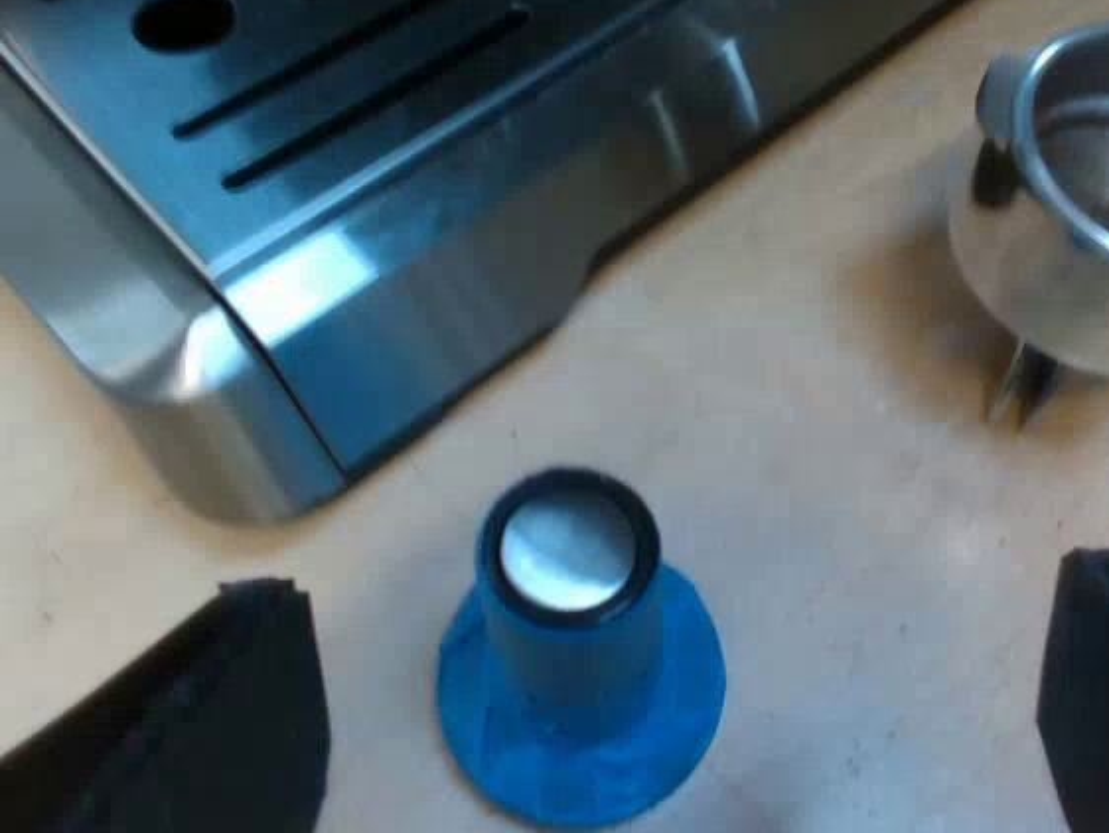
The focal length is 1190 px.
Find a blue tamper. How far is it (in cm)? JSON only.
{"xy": [581, 660], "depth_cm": 16.1}
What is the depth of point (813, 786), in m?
0.211
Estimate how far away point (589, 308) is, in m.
0.262
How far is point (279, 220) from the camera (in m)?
0.202
